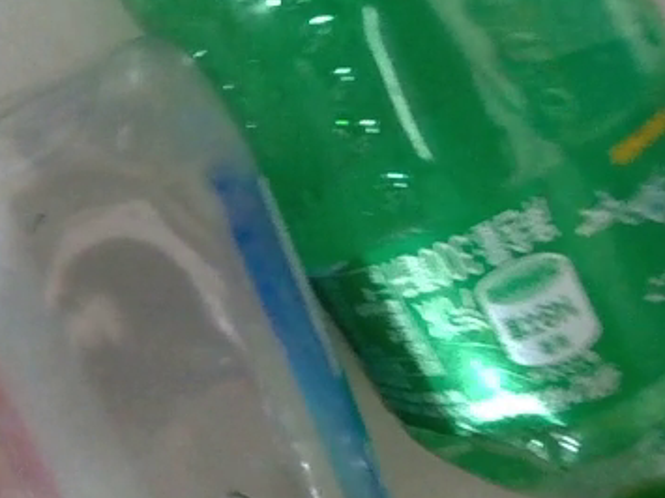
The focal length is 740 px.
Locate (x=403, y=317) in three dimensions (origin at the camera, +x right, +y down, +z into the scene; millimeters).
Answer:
(9, 9, 96)

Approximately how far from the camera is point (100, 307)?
83 millimetres

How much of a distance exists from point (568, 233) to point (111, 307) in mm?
53

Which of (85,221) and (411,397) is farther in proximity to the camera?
(411,397)

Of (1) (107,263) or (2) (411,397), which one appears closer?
(1) (107,263)

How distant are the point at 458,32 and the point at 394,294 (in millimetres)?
32

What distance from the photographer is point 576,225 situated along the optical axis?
0.09 meters

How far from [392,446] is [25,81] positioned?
10.1 centimetres

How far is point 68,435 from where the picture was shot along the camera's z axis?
0.278ft

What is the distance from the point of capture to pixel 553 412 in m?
0.10

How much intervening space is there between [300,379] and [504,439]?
0.103 ft

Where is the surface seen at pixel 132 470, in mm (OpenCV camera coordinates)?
(-25, 27, 87)

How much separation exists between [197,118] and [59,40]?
0.168 feet

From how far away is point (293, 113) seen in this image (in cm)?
9.1

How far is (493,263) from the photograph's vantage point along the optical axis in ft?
0.29

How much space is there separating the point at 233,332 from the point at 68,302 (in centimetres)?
2.0

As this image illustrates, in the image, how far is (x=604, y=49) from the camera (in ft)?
0.29

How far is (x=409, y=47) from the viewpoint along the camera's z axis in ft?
0.28

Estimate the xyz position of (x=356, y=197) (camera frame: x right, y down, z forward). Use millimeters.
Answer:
(3, -6, 91)

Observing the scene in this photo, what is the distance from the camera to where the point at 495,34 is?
85 millimetres
